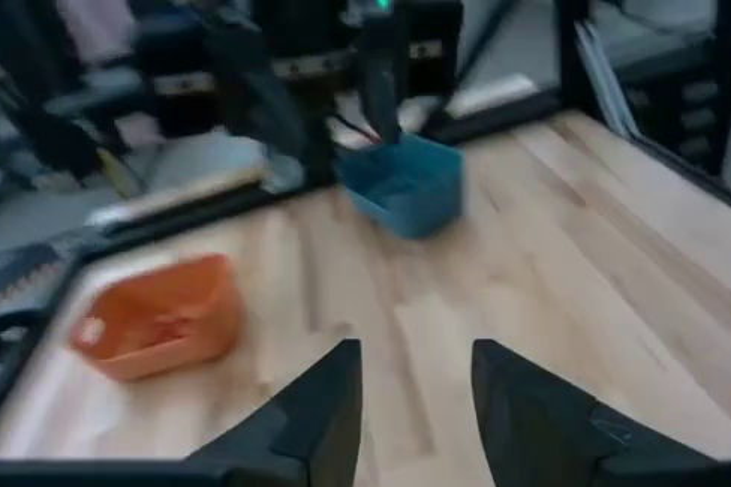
Can I get the width of the orange basket at 158,324?
A. 6 inches B. 4 inches
A

Please compute the straight-line distance between the orange basket at 158,324 and the blue basket at 402,179.
A. 7 inches B. 13 inches
B

camera to the orange basket at 158,324 distance pls
A. 7 inches B. 20 inches C. 12 inches
B

What depth does the camera see the blue basket at 402,179 at?
A. 15 inches B. 40 inches C. 24 inches
C

